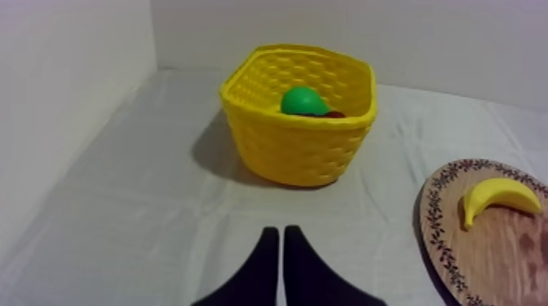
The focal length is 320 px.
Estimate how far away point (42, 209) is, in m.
0.336
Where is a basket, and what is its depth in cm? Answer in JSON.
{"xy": [302, 122], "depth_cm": 31.2}
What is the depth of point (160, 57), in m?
0.661
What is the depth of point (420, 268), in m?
0.291
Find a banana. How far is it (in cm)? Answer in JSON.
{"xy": [497, 197], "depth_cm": 34.1}
